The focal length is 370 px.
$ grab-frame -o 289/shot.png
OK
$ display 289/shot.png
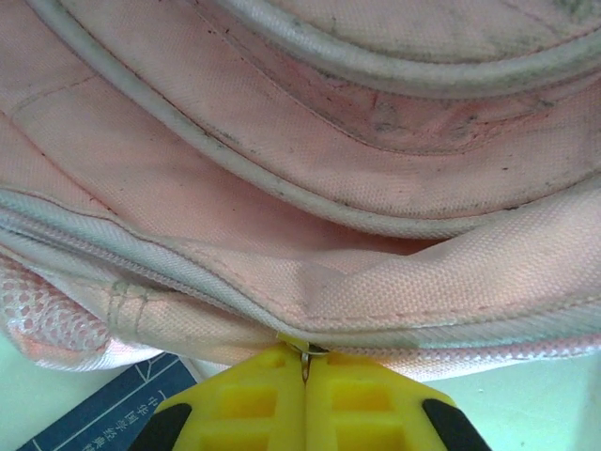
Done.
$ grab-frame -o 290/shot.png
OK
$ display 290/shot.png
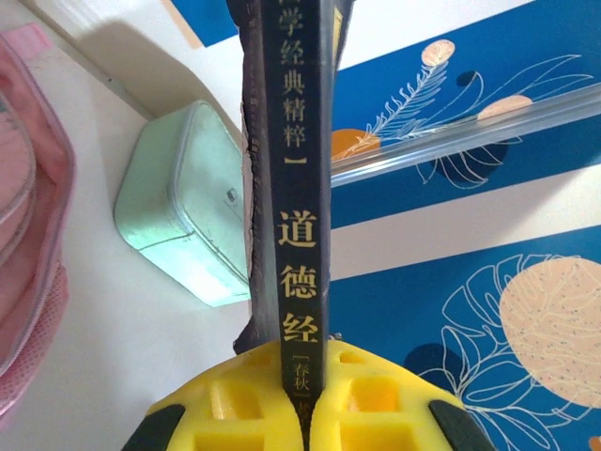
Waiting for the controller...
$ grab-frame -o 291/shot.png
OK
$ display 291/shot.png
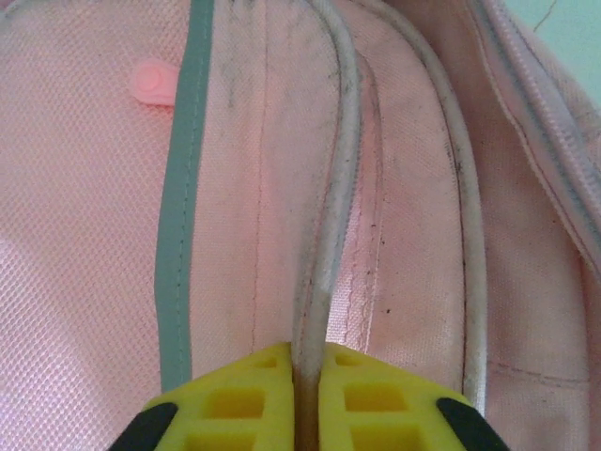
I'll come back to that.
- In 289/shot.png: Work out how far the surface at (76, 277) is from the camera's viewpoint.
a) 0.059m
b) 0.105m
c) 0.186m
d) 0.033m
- b
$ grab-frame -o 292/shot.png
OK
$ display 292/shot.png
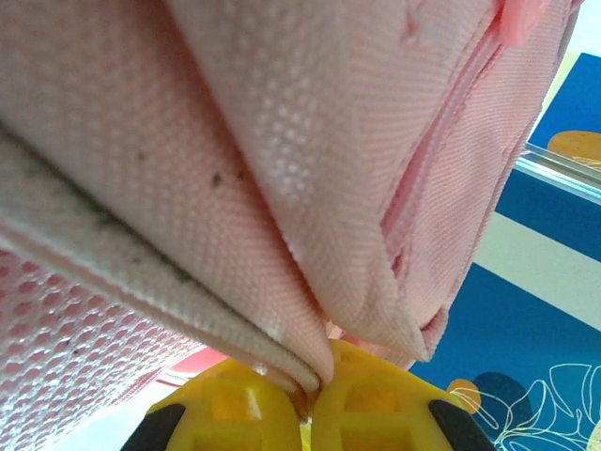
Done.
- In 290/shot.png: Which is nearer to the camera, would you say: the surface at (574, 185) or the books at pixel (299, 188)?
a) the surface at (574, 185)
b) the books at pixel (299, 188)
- b
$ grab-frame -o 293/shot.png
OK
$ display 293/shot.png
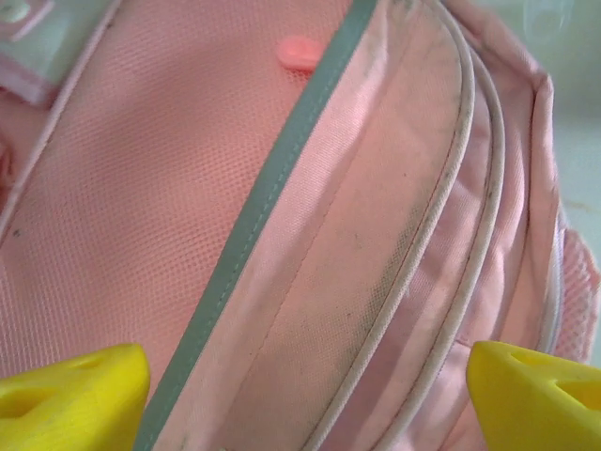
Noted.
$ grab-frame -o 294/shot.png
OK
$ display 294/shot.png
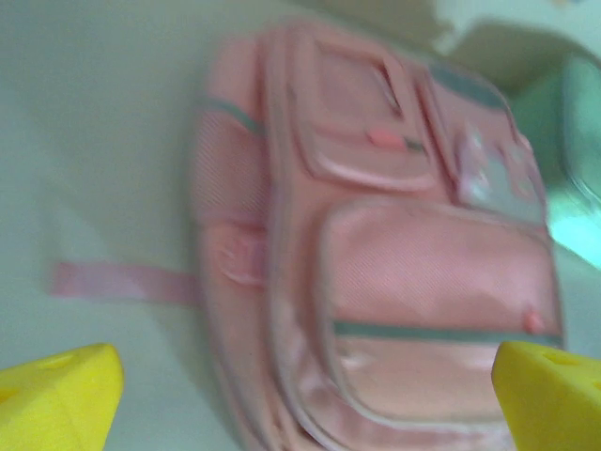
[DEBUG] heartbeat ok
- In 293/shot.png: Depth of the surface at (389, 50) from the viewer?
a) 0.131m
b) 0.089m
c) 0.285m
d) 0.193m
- a
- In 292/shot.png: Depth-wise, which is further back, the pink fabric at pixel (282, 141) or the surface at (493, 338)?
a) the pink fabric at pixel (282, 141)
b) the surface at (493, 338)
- b
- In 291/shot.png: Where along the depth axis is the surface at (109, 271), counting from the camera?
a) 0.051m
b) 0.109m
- b
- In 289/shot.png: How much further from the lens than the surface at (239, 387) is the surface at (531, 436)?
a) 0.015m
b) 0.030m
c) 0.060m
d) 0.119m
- d
